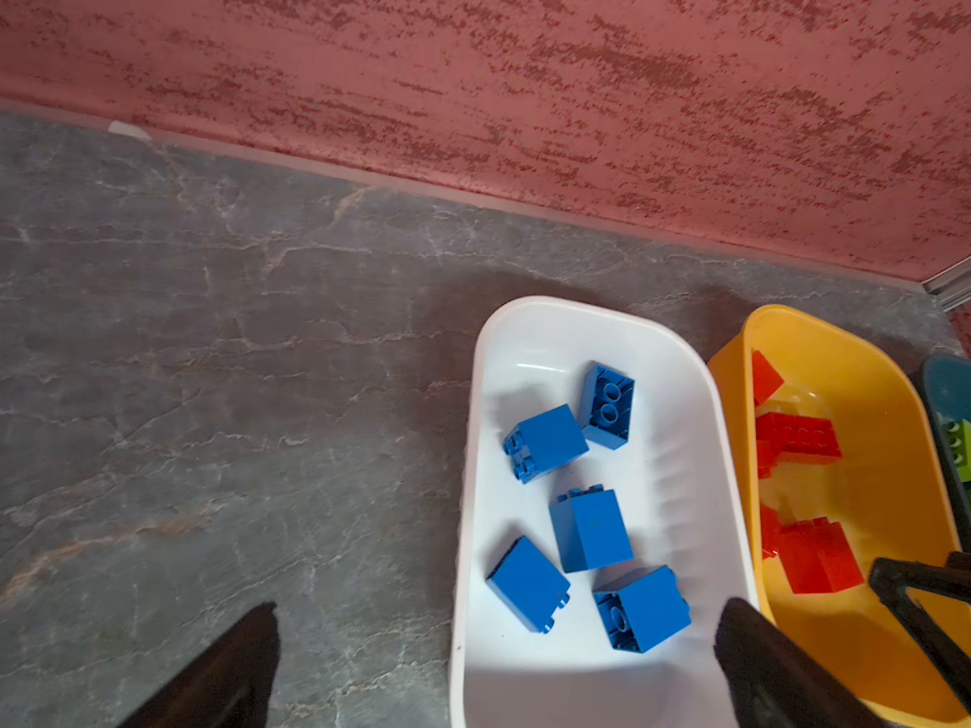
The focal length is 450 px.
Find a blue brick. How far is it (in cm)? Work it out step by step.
Location: (593, 542)
Edge pixels: (556, 535), (622, 521)
Span in the image = sqrt((622 - 556)**2 + (535 - 521)**2) = 67 px
Physical span ~ 4.1 cm
Depth = focal length * physical span / span in the image = 450 * 4.1 / 67 = 27.5 cm
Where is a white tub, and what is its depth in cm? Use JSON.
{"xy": [558, 701], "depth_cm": 25.0}
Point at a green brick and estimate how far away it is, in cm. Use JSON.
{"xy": [962, 432], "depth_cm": 39.8}
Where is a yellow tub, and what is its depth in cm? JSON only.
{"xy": [879, 492], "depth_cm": 34.6}
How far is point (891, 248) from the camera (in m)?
0.523
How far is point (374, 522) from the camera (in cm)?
26.2
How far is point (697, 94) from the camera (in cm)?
34.3
